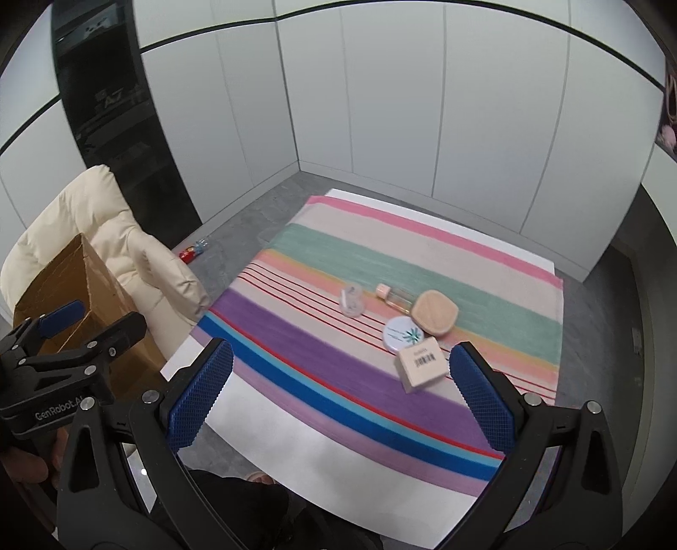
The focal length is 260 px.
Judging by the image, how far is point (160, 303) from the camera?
0.487m

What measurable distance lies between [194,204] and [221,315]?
99.9cm

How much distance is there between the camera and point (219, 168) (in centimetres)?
117.5

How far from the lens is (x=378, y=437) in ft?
0.875

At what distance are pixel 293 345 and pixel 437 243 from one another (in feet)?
1.053

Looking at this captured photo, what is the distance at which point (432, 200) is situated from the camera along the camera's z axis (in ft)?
3.993

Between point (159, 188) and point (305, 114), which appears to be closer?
point (159, 188)

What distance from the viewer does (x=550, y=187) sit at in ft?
2.504

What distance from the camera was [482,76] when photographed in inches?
26.01

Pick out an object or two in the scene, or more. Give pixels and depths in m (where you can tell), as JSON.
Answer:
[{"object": "small glass bottle", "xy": [394, 296]}, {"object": "small beige carton", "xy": [421, 368], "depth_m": 0.279}, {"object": "striped cloth", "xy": [322, 364], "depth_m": 0.339}, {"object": "peach powder puff", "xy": [436, 312], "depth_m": 0.343}, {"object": "round white tin", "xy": [404, 335], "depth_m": 0.340}]

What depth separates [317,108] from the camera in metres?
1.232

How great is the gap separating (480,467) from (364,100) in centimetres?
132.9

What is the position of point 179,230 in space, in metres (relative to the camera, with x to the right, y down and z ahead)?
(-0.807, -0.185, 1.134)

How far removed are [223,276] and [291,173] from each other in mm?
872

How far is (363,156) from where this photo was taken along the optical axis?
1.293 meters

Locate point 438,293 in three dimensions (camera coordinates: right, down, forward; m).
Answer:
(0.145, 0.039, 0.362)

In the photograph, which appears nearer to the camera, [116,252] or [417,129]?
[116,252]

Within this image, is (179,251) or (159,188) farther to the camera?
(179,251)
